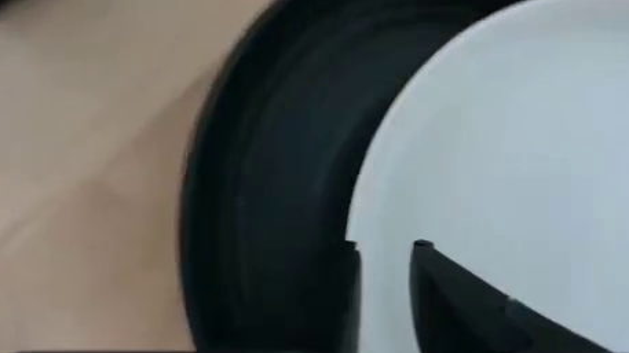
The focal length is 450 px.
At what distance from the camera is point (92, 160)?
0.150 metres

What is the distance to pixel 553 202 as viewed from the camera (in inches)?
5.76

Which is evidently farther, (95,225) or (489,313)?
(95,225)

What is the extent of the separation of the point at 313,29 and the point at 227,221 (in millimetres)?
72

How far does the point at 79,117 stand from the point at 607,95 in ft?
0.578

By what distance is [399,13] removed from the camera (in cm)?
16.4

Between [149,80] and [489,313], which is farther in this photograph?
[149,80]

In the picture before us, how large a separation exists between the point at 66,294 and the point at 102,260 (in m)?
0.014

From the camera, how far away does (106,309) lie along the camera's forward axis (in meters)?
0.147

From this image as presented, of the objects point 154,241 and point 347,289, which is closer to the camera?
point 347,289

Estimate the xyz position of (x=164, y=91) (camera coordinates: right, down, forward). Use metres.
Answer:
(-0.051, -0.029, 0.156)

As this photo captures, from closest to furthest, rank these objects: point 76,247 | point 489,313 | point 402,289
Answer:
point 489,313
point 402,289
point 76,247

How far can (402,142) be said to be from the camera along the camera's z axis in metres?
0.128

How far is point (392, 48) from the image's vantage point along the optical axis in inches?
6.48

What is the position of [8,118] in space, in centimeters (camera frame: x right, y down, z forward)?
(-9.5, -1.8, 14.6)

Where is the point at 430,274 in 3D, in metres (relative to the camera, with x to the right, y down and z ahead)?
(0.023, 0.019, 0.085)

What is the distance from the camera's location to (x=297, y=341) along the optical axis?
0.198 ft

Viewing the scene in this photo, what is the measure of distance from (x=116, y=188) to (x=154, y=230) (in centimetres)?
1.8

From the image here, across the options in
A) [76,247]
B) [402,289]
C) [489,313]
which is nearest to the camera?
[489,313]

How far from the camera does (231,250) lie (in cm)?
14.8

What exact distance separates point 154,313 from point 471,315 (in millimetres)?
115

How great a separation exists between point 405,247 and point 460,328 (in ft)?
0.198

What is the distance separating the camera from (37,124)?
0.485 feet
